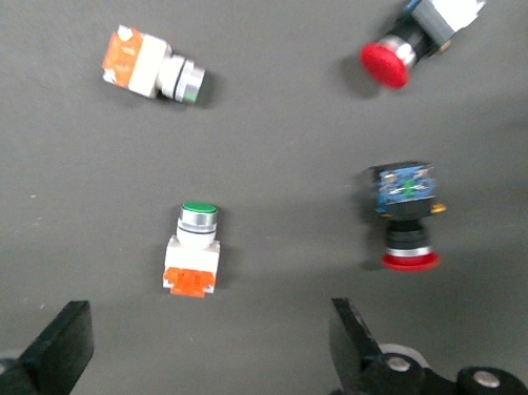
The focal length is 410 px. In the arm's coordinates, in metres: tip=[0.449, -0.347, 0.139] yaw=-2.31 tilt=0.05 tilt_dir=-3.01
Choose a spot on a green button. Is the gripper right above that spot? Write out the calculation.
Green button: pixel (198, 207)
Where the gripper would land: (216, 238)
Error right in the image ≈ -0.012 m
Error up in the image ≈ 0.023 m
Image right, in the arm's axes = (cos(yaw), sin(yaw)) = (cos(-2.31), sin(-2.31)) = (-0.674, -0.739)
Image up, in the arm's axes = (-sin(yaw), cos(yaw)) = (0.739, -0.674)
Move = error right * image right + error up * image up = -0.012 * (-0.674, -0.739) + 0.023 * (0.739, -0.674) = (0.025, -0.007) m
New position = tip + move = (0.449, -0.347) + (0.025, -0.007) = (0.474, -0.354) m
Distance to move = sqrt(0.025^2 + (-0.007)^2) = 0.026 m
Lined up (within 0.02 m)? 0.026 >= 0.02, so no
